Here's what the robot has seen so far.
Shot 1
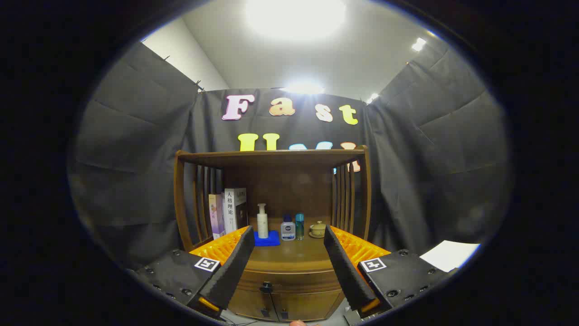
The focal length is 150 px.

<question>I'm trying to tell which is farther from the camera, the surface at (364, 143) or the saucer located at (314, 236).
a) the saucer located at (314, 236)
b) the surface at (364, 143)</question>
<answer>b</answer>
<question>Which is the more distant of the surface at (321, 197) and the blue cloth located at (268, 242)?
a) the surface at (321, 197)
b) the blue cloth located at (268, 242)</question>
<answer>a</answer>
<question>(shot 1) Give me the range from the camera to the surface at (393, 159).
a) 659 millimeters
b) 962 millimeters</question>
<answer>b</answer>
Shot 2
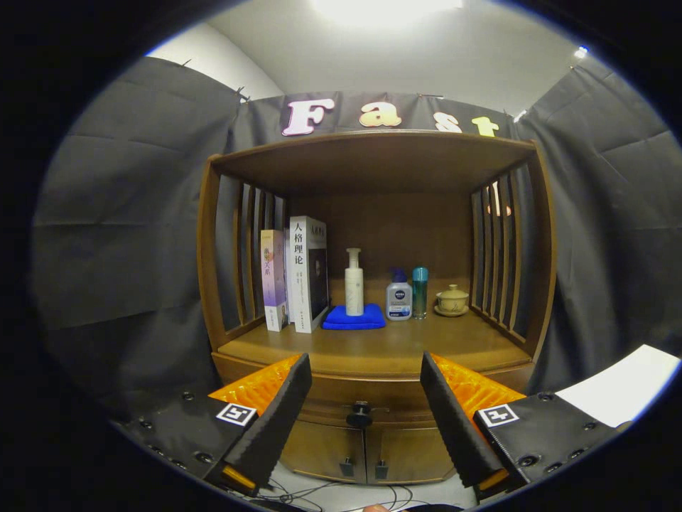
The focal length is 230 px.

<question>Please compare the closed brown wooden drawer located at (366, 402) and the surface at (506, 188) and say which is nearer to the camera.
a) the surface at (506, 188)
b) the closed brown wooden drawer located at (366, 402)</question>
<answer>b</answer>
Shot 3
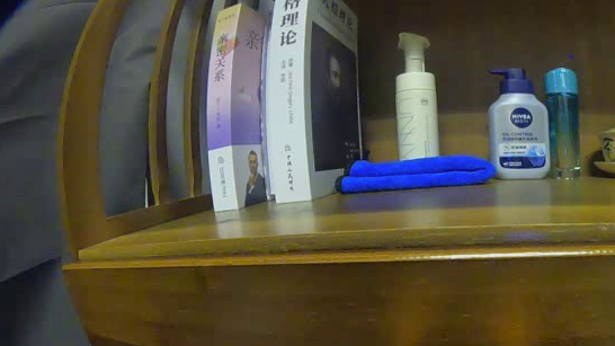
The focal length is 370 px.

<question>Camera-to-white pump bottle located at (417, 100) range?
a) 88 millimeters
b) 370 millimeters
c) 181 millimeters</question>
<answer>b</answer>
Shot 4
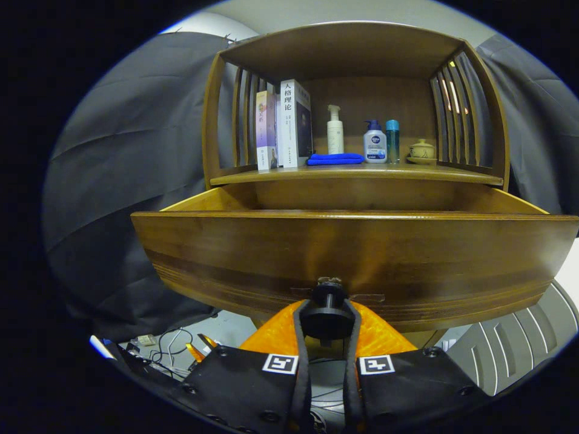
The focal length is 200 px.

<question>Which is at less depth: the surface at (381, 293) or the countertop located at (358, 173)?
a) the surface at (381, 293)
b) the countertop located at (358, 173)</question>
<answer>a</answer>
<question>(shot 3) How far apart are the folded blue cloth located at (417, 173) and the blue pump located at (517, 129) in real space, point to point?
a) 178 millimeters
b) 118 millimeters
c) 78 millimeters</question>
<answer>b</answer>
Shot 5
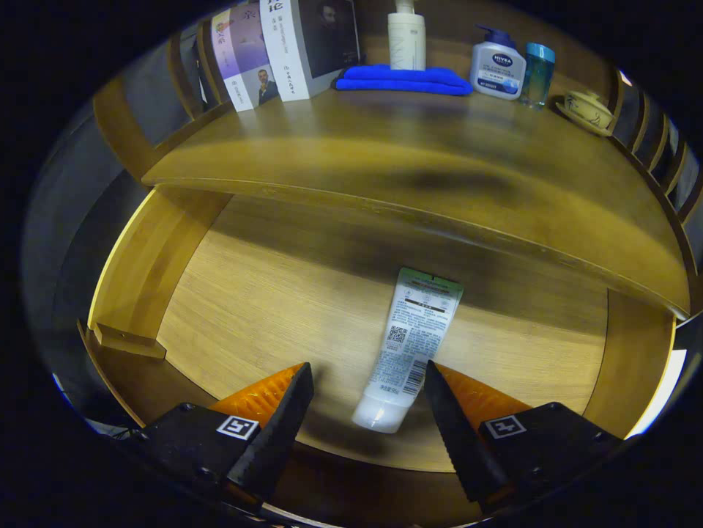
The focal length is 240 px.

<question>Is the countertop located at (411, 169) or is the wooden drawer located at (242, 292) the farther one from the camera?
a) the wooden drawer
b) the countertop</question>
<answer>a</answer>
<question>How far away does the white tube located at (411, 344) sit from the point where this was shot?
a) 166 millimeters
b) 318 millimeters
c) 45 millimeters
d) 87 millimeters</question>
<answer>a</answer>
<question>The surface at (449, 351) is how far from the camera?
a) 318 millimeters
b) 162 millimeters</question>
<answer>b</answer>
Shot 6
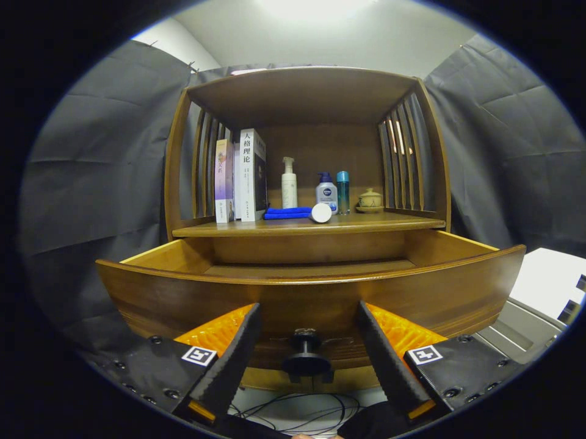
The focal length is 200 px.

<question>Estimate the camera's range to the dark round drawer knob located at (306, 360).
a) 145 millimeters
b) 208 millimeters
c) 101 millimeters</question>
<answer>c</answer>
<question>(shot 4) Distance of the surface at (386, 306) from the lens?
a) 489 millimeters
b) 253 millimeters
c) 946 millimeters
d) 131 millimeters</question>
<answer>d</answer>
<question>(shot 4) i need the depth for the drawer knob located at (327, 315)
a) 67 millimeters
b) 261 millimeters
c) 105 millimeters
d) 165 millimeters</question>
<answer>c</answer>
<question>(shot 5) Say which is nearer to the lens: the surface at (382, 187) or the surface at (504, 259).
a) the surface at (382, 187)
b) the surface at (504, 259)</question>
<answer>a</answer>
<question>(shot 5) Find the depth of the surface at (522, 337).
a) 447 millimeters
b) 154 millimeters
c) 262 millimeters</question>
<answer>b</answer>
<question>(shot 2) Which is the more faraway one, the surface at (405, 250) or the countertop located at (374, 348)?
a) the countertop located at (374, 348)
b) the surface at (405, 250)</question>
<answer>b</answer>
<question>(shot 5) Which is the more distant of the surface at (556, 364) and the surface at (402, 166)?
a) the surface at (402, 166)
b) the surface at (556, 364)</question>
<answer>b</answer>
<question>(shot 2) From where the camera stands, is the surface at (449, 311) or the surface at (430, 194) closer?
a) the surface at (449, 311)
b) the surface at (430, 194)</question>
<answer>a</answer>
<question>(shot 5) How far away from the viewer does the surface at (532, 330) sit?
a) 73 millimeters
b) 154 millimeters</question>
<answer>b</answer>
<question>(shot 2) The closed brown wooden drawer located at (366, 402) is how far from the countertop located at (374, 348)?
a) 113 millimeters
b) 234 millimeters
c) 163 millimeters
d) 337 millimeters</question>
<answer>a</answer>
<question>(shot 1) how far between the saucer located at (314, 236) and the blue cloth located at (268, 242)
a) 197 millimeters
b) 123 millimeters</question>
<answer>a</answer>
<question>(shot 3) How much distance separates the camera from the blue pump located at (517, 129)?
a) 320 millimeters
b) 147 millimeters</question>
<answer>a</answer>
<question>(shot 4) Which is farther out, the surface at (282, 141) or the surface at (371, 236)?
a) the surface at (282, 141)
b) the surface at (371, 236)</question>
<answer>a</answer>
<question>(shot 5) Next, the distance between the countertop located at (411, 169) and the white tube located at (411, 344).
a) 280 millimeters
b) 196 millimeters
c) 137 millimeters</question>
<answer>c</answer>
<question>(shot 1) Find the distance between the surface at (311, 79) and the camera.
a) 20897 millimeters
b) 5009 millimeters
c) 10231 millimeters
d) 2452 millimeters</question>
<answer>d</answer>
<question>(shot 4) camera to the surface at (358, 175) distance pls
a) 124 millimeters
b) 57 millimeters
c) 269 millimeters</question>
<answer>c</answer>
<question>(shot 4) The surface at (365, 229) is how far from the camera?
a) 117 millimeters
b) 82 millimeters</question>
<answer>a</answer>
